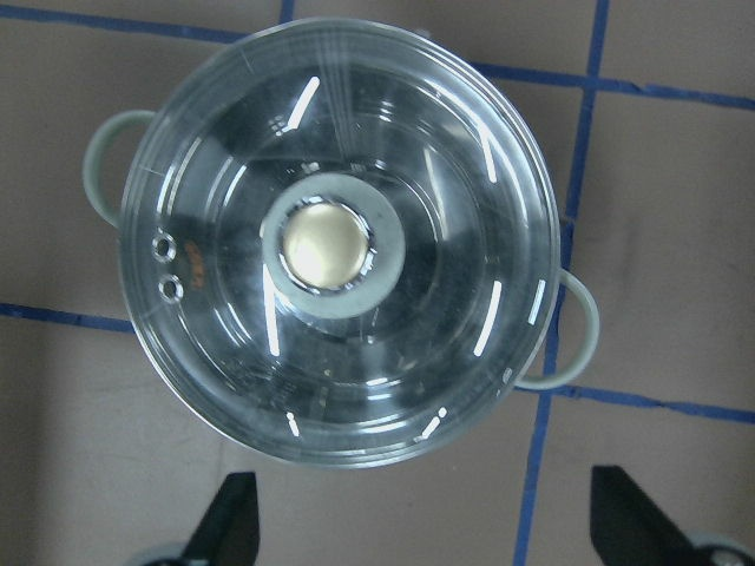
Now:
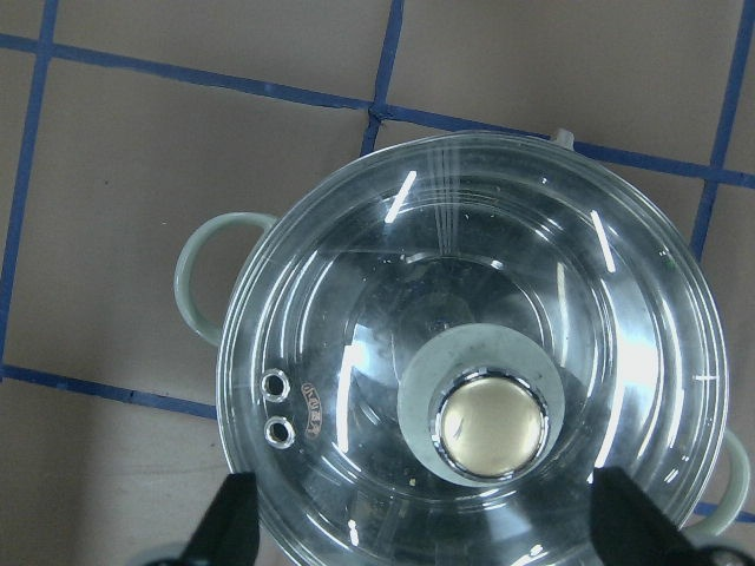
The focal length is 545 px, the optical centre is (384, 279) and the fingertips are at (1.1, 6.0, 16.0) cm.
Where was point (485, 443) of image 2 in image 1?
[319, 259]
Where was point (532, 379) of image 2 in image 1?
[371, 216]
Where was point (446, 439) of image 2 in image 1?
[287, 255]
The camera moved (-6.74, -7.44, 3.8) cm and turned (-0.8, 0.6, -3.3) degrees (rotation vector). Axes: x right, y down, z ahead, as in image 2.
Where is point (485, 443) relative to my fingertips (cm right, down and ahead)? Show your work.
Match in image 1: (319, 259)
Lens distortion: small
Without the rotation = (319, 259) rotated by (0.8, -0.6, 3.3) degrees = (315, 247)
Parallax in y = 247 - 443 = -196 px
Pixels from centre = 247 - 279 = -32 px
Depth = (focal length * move down - pixels from centre * move ahead) / parallax = (545 * (-7.44) - (-32) * 3.8) / (-196) = (-4054.8 - (-121.6)) / (-196) = -3933.2 / (-196) = 20.1 cm
Right of the camera = (x - centre x) * depth / focal length = (485 - 384) * 20.1 / 545 = 3.7 cm
Down from the camera = (y - centre y) * depth / focal length = (443 - 279) * 20.1 / 545 = 6.0 cm
Offset = (right, down, depth) - fingertips = (3.7, 6.0, 20.1) - (1.1, 6.0, 16.0) = (2.6, 0.0, 4.1) cm
If I closed now, would that point be between the fingertips? no
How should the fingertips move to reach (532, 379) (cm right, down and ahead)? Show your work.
Match in image 1: (371, 216)
Lens distortion: small
Without the rotation = (371, 216) rotated by (0.8, -0.6, 3.3) degrees = (369, 207)
Parallax in y = 207 - 379 = -172 px
Pixels from centre = 207 - 279 = -72 px
Depth = (focal length * move down - pixels from centre * move ahead) / parallax = (545 * (-7.44) - (-72) * 3.8) / (-172) = (-4054.8 - (-273.6)) / (-172) = -3781.2 / (-172) = 22.0 cm
Right of the camera = (x - centre x) * depth / focal length = (532 - 384) * 22.0 / 545 = 6.0 cm
Down from the camera = (y - centre y) * depth / focal length = (379 - 279) * 22.0 / 545 = 4.0 cm
Offset = (right, down, depth) - fingertips = (6.0, 4.0, 22.0) - (1.1, 6.0, 16.0) = (4.9, -2.0, 6.0) cm
If I closed now, would that point be between the fingertips? no
